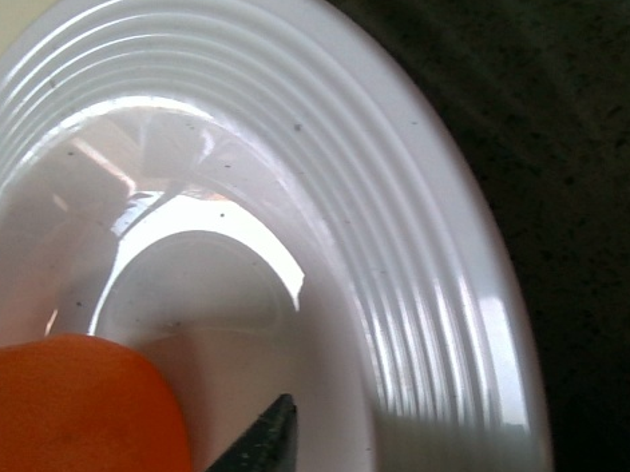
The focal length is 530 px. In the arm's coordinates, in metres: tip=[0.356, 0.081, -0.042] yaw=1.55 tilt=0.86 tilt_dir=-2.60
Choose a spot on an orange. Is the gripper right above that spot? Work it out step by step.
Orange: at (75, 453)
Where the gripper would land: (428, 413)
Error right in the image ≈ -0.072 m
Error up in the image ≈ -0.010 m
Image right, in the arm's axes = (cos(yaw), sin(yaw)) = (cos(1.55), sin(1.55)) = (0.021, 1.000)
Image up, in the arm's axes = (-sin(yaw), cos(yaw)) = (-1.000, 0.021)
Move = error right · image right + error up · image up = -0.072 · (0.021, 1.000) + (-0.010) · (-1.000, 0.021) = (0.008, -0.072) m
New position = tip + move = (0.356, 0.081) + (0.008, -0.072) = (0.364, 0.009) m
Distance to move = √(0.008² + (-0.072)²) = 0.072 m
Lined up (within 0.02 m)? 0.072 ≥ 0.02, so no
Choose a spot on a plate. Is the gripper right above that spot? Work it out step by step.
Plate: at (209, 181)
Where the gripper would land: (428, 413)
Error right in the image ≈ -0.055 m
Error up in the image ≈ 0.054 m
Image right, in the arm's axes = (cos(yaw), sin(yaw)) = (cos(1.55), sin(1.55)) = (0.021, 1.000)
Image up, in the arm's axes = (-sin(yaw), cos(yaw)) = (-1.000, 0.021)
Move = error right · image right + error up · image up = -0.055 · (0.021, 1.000) + 0.054 · (-1.000, 0.021) = (-0.055, -0.054) m
New position = tip + move = (0.356, 0.081) + (-0.055, -0.054) = (0.301, 0.027) m
Distance to move = √((-0.055)² + (-0.054)²) = 0.077 m
Lined up (within 0.02 m)? 0.077 ≥ 0.02, so no
